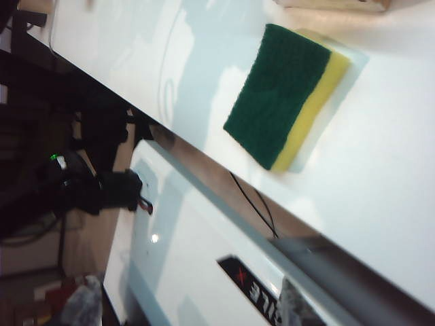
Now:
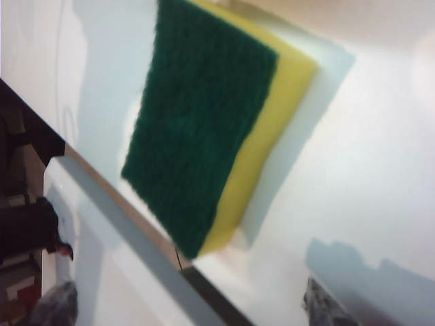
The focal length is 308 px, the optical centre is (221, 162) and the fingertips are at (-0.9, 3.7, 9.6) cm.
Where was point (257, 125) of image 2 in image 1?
[316, 88]
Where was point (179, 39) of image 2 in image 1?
[276, 46]
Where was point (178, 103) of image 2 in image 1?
[269, 81]
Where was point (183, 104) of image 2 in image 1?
[272, 81]
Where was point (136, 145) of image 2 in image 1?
[237, 108]
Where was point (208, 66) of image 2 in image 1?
[291, 59]
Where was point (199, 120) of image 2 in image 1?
[282, 89]
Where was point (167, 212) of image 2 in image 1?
[254, 145]
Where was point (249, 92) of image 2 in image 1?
[314, 69]
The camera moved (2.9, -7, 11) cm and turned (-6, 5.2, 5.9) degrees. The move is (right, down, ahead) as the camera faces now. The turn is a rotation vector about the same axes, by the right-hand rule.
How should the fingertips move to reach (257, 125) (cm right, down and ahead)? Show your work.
Same point in image 1: (316, 88)
Lens distortion: small
Without the rotation = (316, 88) rotated by (6, -5.2, -5.9) degrees = (279, 47)
Shift in y = 47 − 125 = -78 px
Pixels from centre = 47 − 162 = -115 px
Depth = (focal length × move down − pixels from centre × move ahead) / shift = (308 × (-7) − (-115) × 11) / (-78) = (-2156 − (-1265)) / (-78) = -891 / (-78) = 11.4 cm
Right of the camera = (x − centre x) × depth / focal length = (257 − 221) × 11.4 / 308 = 1.3 cm
Down from the camera = (y − centre y) × depth / focal length = (125 − 162) × 11.4 / 308 = -1.4 cm
From the fingertips = (right, down, depth) − fingertips = (1.3, -1.4, 11.4) − (-0.9, 3.7, 9.6) = (2.2, -5.1, 1.8) cm
Between the fingers? no
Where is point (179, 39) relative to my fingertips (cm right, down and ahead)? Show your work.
Same point in image 1: (276, 46)
Lens distortion: small
Without the rotation = (276, 46) rotated by (6, -5.2, -5.9) degrees = (235, 5)
Shift in x = 235 − 179 = 56 px
Pixels from centre = 235 − 221 = 14 px
Depth = (focal length × move right − pixels from centre × move ahead) / shift = (308 × 2.9 − 14 × 11) / 56 = (893.2 − 154) / 56 = 739.2 / 56 = 13.2 cm
Right of the camera = (x − centre x) × depth / focal length = (179 − 221) × 13.2 / 308 = -1.8 cm
Down from the camera = (y − centre y) × depth / focal length = (39 − 162) × 13.2 / 308 = -5.3 cm
From the fingertips = (right, down, depth) − fingertips = (-1.8, -5.3, 13.2) − (-0.9, 3.7, 9.6) = (-0.9, -9.0, 3.6) cm
Between the fingers? no
